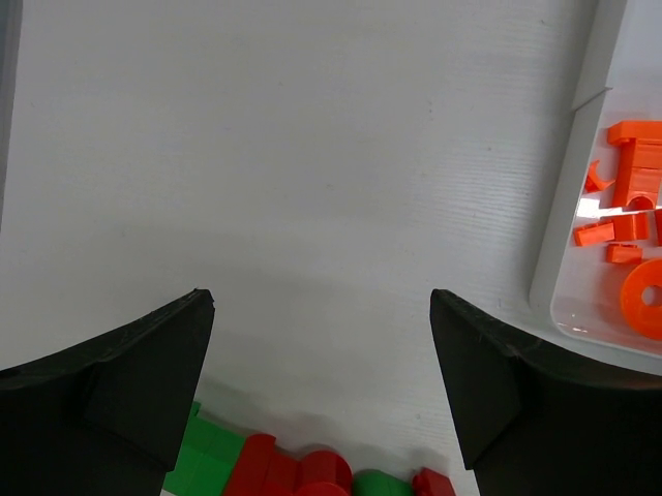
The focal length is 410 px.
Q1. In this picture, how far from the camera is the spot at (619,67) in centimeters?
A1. It's roughly 23.9 centimetres from the lens.

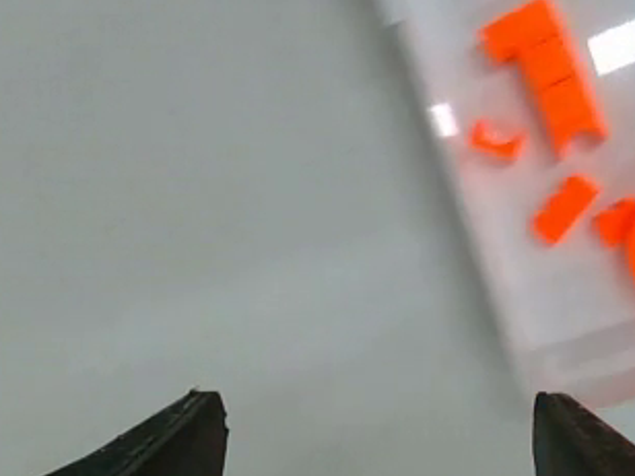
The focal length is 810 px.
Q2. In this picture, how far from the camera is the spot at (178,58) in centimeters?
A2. It's roughly 30.9 centimetres from the lens.

